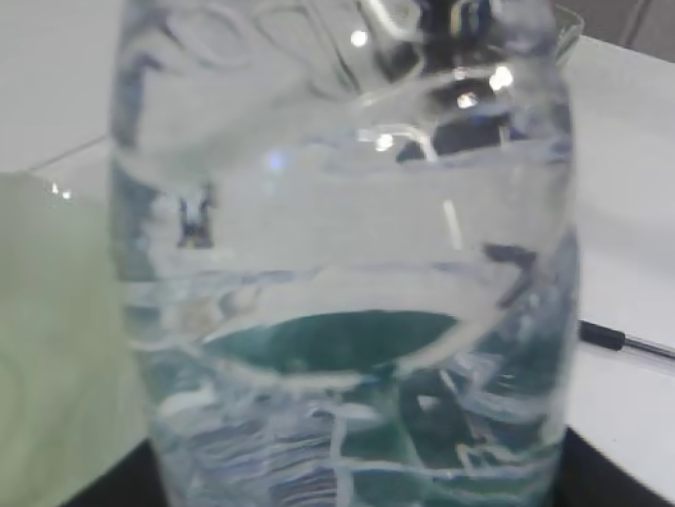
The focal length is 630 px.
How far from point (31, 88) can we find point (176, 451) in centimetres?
48.2

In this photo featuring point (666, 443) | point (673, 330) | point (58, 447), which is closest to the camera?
point (58, 447)

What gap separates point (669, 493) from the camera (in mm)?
280

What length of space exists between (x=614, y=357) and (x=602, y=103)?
1.108 ft

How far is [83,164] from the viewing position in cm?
42.5

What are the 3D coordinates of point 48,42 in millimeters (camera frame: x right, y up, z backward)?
(-251, 183, -557)

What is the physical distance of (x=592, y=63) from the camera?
666 mm

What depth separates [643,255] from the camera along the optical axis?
0.414 metres

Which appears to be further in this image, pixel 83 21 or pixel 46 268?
pixel 83 21

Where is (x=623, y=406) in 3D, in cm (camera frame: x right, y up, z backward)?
(14.3, -7.7, -31.5)

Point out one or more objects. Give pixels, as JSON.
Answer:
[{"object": "bottle", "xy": [345, 284]}]

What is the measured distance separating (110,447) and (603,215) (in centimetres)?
35.3

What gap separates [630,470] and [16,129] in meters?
0.433

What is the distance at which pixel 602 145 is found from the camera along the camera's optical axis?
52.8 cm

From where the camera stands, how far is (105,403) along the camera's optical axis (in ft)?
0.913

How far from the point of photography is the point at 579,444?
0.089 meters

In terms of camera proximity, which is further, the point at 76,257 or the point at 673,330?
the point at 673,330

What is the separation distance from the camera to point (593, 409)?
31.1 centimetres
